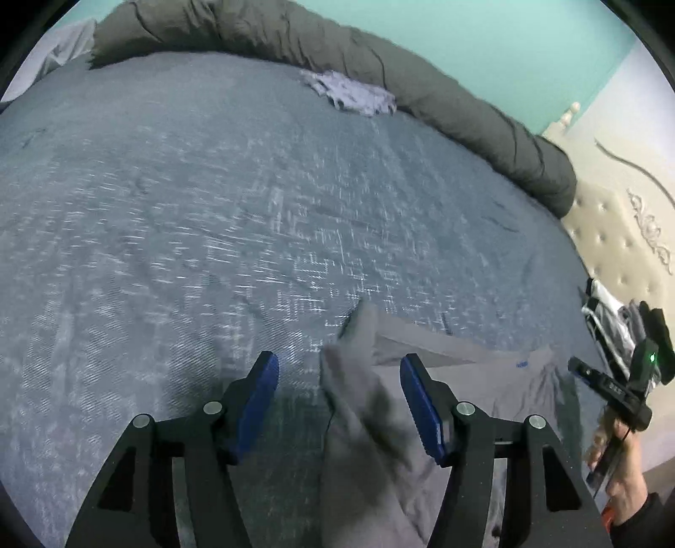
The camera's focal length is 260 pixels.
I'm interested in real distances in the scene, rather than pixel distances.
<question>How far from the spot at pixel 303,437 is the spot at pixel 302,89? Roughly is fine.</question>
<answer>52cm</answer>
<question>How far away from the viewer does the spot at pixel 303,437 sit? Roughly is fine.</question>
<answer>13cm</answer>
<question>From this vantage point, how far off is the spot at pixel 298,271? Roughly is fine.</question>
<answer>18cm</answer>
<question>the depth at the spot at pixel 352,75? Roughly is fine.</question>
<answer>47cm</answer>
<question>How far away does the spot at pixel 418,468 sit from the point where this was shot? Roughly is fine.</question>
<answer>15cm</answer>
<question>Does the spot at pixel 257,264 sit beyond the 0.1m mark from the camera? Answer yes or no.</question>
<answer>yes</answer>
